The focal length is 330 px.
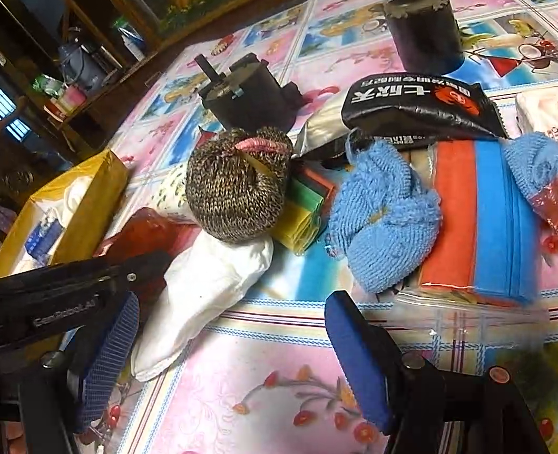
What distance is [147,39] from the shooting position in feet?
4.349

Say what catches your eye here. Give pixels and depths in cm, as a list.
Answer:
- blue knitted cloth (383, 219): 12.1 cm
- brown knitted ball (236, 187): 15.2 cm
- white cloth pouch (204, 292): 16.0 cm

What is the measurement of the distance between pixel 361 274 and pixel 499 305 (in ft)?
0.205

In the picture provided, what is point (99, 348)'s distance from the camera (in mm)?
79

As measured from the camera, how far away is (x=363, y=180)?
0.129m

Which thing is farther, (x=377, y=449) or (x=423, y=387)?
(x=377, y=449)

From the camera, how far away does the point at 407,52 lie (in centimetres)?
21.7

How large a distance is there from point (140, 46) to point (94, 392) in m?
1.755

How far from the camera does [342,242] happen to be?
0.139 meters

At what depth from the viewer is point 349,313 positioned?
4.12 inches

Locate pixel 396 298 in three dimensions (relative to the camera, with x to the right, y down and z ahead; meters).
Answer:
(0.055, 0.033, 0.140)

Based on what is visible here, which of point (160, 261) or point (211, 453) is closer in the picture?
point (211, 453)

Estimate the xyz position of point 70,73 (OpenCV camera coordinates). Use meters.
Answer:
(-1.138, -0.855, 1.373)

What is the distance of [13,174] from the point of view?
0.764 m

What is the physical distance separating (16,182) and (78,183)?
0.713m

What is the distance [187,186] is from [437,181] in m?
0.125

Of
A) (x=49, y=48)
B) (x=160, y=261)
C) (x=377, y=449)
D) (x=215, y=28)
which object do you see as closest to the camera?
(x=377, y=449)

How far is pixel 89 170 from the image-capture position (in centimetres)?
37.7
